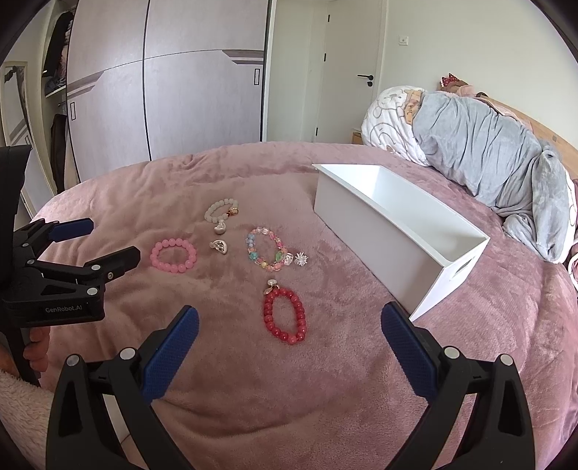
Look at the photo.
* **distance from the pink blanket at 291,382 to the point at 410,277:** 180 millimeters.
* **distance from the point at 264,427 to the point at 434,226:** 400 millimeters.
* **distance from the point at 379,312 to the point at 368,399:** 112 millimeters.
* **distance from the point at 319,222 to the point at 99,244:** 401 millimeters.
